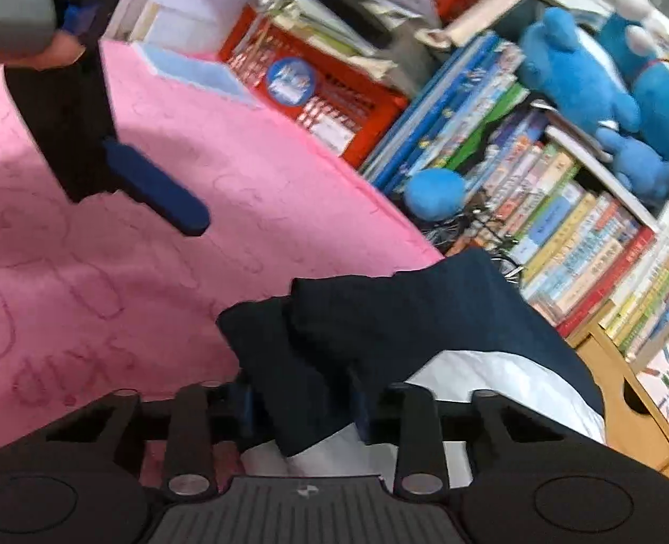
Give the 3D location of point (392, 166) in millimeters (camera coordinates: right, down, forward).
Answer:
(80, -141, 521)

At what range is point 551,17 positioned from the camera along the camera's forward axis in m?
0.368

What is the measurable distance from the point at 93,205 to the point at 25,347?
0.105m

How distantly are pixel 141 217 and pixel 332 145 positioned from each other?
1.236 feet

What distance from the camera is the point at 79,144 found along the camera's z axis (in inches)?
5.12

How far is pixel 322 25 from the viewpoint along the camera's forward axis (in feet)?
1.566

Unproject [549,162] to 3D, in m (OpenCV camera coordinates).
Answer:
(0.284, -0.144, 0.454)

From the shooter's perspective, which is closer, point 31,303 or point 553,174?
point 31,303

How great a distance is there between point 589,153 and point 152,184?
0.514m

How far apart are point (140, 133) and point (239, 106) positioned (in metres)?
0.250

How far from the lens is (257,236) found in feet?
0.890

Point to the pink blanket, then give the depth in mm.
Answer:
(34, 280), 133 mm

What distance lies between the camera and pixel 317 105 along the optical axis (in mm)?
546

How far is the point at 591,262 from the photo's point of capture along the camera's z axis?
0.441m

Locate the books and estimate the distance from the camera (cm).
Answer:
[591,238], 43.9 cm

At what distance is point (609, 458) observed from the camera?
0.183 ft

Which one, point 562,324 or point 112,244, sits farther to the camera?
point 562,324

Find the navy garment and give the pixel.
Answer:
(405, 328)

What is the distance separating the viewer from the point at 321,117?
54.5cm

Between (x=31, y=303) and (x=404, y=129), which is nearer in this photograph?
(x=31, y=303)
